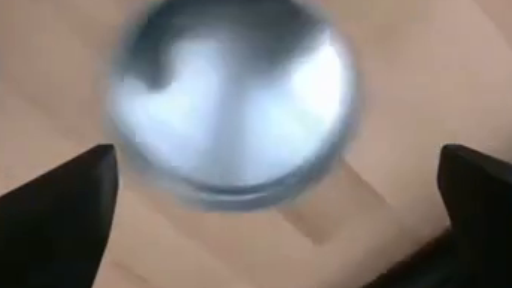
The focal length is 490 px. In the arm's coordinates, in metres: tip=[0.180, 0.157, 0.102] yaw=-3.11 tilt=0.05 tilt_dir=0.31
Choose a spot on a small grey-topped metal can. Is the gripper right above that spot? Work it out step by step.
Small grey-topped metal can: pixel (235, 85)
Where the gripper would land: (282, 112)
Error right in the picture ~ -0.013 m
Error up in the picture ~ 0.007 m
Picture right, in the arm's axes = (cos(yaw), sin(yaw)) = (cos(-3.11), sin(-3.11)) = (-1.000, -0.032)
Picture up, in the arm's axes = (-sin(yaw), cos(yaw)) = (0.032, -1.000)
Move = error right * picture right + error up * picture up = -0.013 * (-1.000, -0.032) + 0.007 * (0.032, -1.000) = (0.013, -0.007) m
Target = tip + move = (0.180, 0.157) + (0.013, -0.007) = (0.193, 0.150) m
Length of the move = sqrt(0.013**2 + (-0.007)**2) = 0.015 m
Lined up (within 0.02 m)? 0.015 < 0.02, so yes
